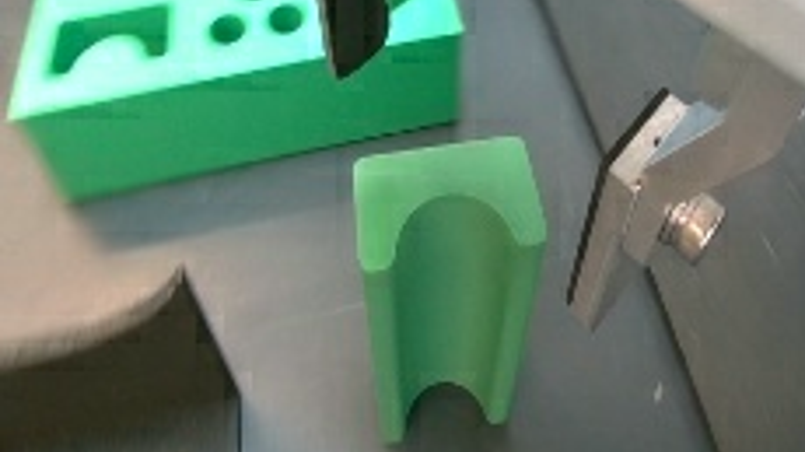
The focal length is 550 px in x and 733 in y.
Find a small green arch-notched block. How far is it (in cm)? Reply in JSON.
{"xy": [453, 240], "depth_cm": 19.2}
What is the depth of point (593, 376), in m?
0.260
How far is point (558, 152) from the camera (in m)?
0.325
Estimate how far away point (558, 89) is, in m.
0.350
